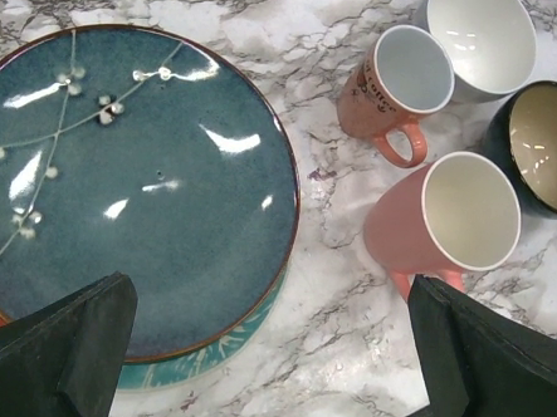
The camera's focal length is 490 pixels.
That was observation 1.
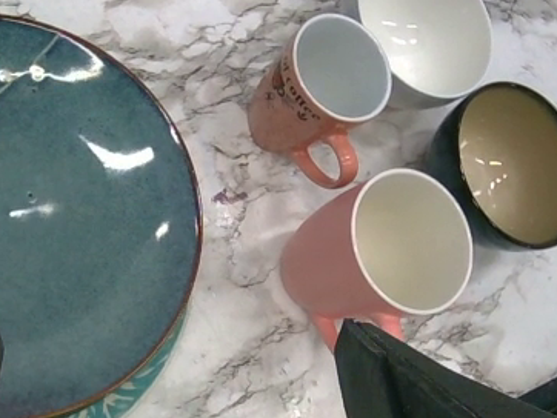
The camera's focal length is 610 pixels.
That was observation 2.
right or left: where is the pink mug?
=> right
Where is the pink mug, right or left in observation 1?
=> right
